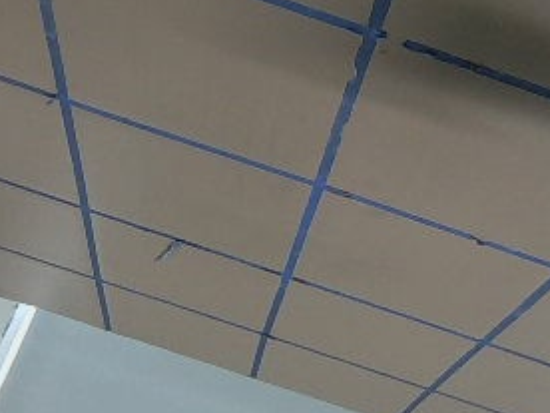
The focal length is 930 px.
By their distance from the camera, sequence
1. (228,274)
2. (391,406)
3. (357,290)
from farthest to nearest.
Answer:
(391,406) → (228,274) → (357,290)

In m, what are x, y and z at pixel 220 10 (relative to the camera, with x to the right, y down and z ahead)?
(-0.038, -0.137, 0.654)

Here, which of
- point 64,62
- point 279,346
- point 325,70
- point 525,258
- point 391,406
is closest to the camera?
point 325,70

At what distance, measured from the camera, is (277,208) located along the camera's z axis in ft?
2.986

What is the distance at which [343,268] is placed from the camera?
99.4 centimetres

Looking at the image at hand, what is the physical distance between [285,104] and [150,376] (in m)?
1.267

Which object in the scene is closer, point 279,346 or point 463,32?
point 463,32

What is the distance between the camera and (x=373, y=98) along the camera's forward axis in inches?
27.15

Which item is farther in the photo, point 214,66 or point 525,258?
point 525,258

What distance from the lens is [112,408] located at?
1.876 meters

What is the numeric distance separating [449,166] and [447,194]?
1.84 inches

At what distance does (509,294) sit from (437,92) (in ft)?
1.101

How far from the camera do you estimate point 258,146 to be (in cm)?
81.1

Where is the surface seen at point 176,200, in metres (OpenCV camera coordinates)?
(-0.101, -0.006, 0.967)

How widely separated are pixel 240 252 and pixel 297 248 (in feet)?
0.287

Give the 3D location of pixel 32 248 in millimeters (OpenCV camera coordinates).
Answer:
(-320, 56, 1258)

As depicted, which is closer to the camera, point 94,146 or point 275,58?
point 275,58

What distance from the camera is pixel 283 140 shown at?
787 millimetres

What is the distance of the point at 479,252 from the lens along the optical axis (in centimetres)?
86.1

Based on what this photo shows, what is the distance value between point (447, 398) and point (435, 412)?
8.3cm

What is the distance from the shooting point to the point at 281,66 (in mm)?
690

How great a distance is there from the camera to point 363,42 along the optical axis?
24.96 inches

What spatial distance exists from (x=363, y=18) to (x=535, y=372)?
0.636 metres
